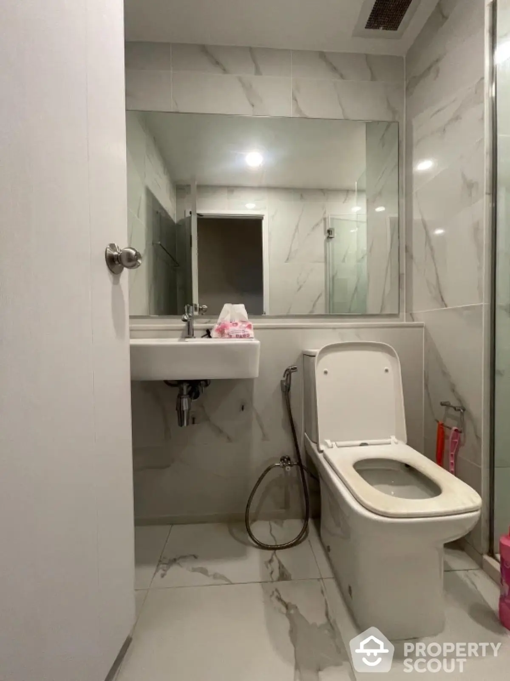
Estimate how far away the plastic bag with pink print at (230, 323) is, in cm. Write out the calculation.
Opposite edges: (211, 333), (253, 333)
Real size ≈ 17.5 cm
Apparent size = 253 - 211 = 42 px
Focal length ≈ 320 px
Depth = focal length × real size / apparent size = 320 × 17.5 / 42 = 133.3 cm
